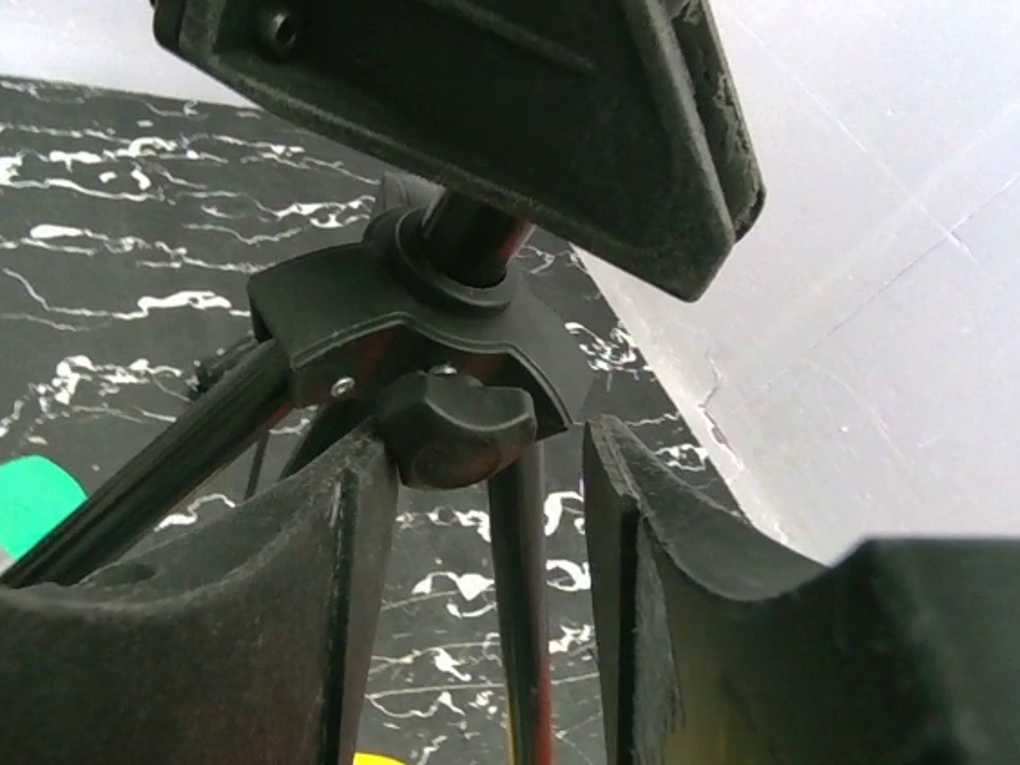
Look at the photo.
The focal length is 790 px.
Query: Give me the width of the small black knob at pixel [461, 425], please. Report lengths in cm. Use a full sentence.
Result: The small black knob at pixel [461, 425] is roughly 2.6 centimeters across.
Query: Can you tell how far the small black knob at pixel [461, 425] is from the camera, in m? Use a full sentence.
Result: The distance between the lens and the small black knob at pixel [461, 425] is 0.126 meters.
